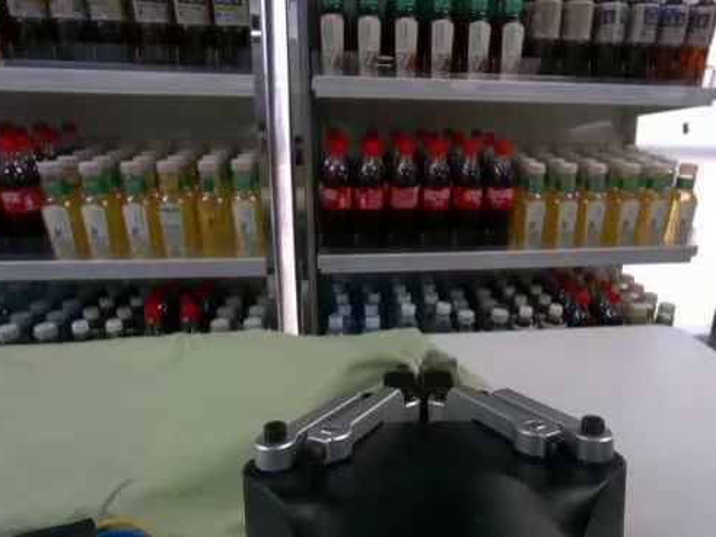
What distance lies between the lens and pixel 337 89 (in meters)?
0.93

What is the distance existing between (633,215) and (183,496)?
105.7cm

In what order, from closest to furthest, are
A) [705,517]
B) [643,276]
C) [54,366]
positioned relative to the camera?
[705,517], [54,366], [643,276]

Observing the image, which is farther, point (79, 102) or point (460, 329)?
point (79, 102)

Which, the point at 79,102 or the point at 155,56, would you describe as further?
the point at 79,102

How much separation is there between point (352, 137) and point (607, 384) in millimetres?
980

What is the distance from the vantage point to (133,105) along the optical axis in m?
1.25

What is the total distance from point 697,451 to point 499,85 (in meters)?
0.79

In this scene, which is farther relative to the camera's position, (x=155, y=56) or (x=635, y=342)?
(x=155, y=56)

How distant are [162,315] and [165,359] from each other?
65.7 cm

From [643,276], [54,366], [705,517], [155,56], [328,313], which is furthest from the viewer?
[643,276]

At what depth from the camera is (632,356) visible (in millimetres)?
470

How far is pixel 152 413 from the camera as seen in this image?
0.40 m

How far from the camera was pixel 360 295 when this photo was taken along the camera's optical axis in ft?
4.03

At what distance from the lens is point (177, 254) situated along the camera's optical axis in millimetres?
1030

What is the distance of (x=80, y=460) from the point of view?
35.4 centimetres

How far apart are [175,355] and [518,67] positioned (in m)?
0.87

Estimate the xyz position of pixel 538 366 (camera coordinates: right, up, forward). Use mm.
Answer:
(177, -96, 456)

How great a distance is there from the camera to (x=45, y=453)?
1.190 ft

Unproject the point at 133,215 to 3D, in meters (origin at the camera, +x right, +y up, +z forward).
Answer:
(-0.442, 0.105, 1.006)

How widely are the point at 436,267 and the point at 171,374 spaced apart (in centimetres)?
67.4

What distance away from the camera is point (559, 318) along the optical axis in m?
1.07

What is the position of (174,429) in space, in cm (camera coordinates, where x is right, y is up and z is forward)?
(-14.0, -12.4, 38.3)
